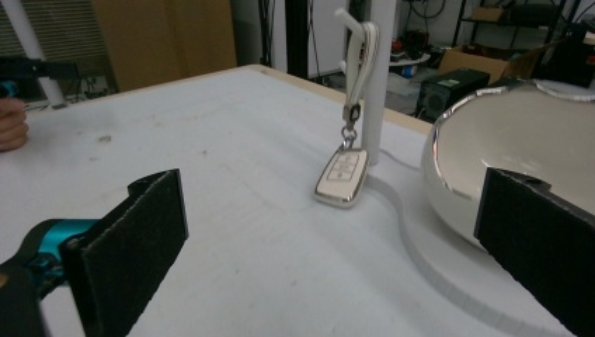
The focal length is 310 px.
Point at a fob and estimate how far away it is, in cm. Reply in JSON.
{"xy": [340, 184], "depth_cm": 29.9}
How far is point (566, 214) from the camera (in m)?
0.064
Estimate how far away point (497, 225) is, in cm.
8.3
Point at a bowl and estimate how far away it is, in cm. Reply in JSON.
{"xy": [519, 128], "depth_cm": 24.1}
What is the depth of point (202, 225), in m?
0.273
